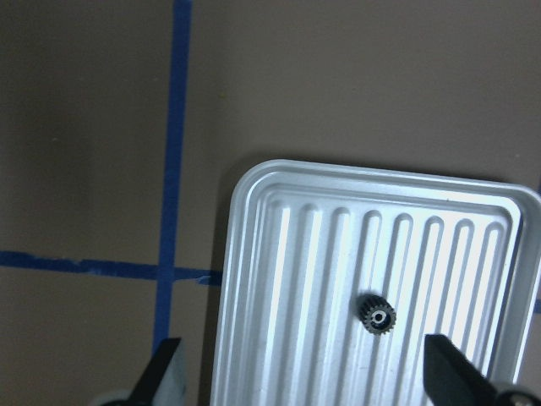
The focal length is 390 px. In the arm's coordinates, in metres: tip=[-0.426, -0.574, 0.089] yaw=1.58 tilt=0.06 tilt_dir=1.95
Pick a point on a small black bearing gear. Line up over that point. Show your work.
Small black bearing gear: pixel (376, 313)
Going straight down, the gripper lands at: (282, 280)
Error right in the picture ≈ 0.058 m
Error up in the picture ≈ -0.021 m
Picture right, in the arm's axes = (cos(yaw), sin(yaw)) = (cos(1.58), sin(1.58)) = (-0.009, 1.000)
Picture up, in the arm's axes = (-sin(yaw), cos(yaw)) = (-1.000, -0.009)
Move = error right × picture right + error up × picture up = 0.058 × (-0.009, 1.000) + (-0.021) × (-1.000, -0.009) = (0.020, 0.058) m
Target = tip + move = (-0.426, -0.574) + (0.020, 0.058) = (-0.406, -0.516) m
Length of the move = √(0.020² + 0.058²) = 0.061 m
Lined up before the move (within 0.02 m)? 0.061 ≥ 0.02, so no
